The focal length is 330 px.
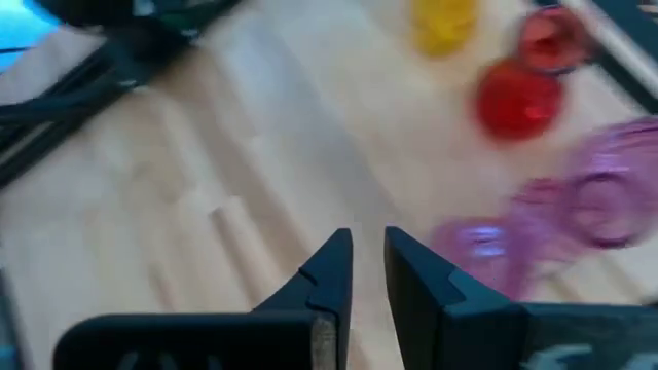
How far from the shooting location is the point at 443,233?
28.0 cm

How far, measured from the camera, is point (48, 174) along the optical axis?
18.55 inches

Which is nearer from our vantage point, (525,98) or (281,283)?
(525,98)

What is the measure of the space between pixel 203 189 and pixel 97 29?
0.212 metres

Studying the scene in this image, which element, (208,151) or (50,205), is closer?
(208,151)

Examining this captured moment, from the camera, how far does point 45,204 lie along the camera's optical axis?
46.4 centimetres

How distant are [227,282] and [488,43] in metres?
0.356

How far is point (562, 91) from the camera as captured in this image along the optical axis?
0.731 feet

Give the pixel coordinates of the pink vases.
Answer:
(576, 220)

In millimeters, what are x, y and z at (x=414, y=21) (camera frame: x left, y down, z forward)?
(-72, -152, 308)

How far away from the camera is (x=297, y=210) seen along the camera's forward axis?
365 millimetres

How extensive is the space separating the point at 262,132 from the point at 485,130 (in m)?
0.239

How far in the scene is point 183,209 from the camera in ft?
1.323

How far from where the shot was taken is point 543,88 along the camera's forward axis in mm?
217

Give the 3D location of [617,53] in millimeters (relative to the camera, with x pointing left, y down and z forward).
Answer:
(-243, -114, 287)

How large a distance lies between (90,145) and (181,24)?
212 mm

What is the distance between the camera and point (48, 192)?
46.6cm

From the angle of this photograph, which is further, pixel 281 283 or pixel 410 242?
pixel 281 283
